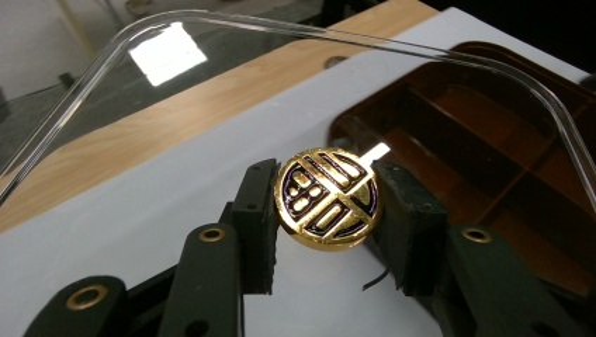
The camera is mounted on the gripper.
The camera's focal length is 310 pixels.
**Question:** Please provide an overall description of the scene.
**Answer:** A dark gripper holds a round, gold-coloured object with a dark raised pattern above a pale surface. A brown container with compartments stands to the right, and a transparent, curved edge spans the upper part of the view. A wood-toned surface is visible in the background.

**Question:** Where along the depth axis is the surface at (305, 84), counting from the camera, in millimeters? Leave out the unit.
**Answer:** 365

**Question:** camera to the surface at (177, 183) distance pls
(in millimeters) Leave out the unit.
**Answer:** 280

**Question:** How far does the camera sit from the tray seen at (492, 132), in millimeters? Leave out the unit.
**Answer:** 326

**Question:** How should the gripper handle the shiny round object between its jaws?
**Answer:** It should hold the object by its edges with gentle, even pressure to avoid scratching the polished face.

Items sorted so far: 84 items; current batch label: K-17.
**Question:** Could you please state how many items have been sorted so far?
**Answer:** A total of 84 items have been sorted so far.

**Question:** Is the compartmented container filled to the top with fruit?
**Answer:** No, the container is not filled with fruit.

